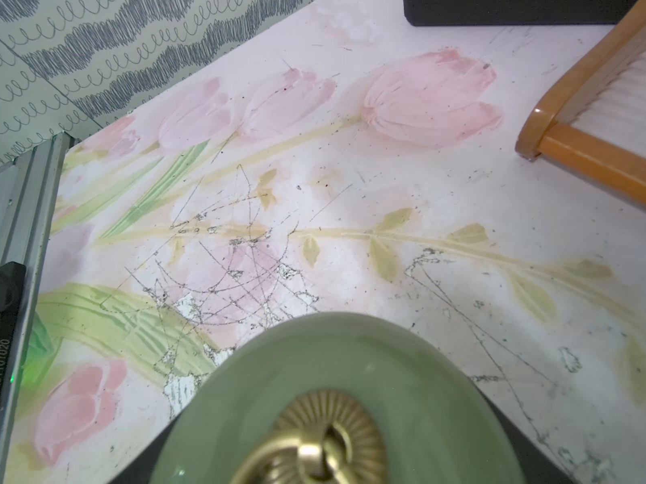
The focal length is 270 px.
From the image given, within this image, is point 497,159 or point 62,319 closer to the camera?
point 497,159

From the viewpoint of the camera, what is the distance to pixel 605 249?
13.4 centimetres

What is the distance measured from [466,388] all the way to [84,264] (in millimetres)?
307

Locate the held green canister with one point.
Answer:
(339,368)

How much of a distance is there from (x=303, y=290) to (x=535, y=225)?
141 mm

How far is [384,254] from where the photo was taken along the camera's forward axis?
0.169 meters

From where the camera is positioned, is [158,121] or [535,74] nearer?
[535,74]

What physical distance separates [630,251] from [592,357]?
0.057 meters

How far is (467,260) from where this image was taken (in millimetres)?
152

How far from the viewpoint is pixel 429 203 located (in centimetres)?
17.5

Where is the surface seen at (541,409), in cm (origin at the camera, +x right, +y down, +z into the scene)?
(9.6, 6.8, 11.6)

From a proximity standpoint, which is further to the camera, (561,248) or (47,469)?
(47,469)

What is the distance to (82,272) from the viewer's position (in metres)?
0.245

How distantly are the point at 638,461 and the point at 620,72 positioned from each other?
212 millimetres

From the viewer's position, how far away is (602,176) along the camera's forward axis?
0.130m

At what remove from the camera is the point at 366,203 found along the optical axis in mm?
190

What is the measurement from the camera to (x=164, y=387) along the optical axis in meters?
0.175

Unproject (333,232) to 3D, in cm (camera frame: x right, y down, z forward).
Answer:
(0.8, -0.6, 18.7)
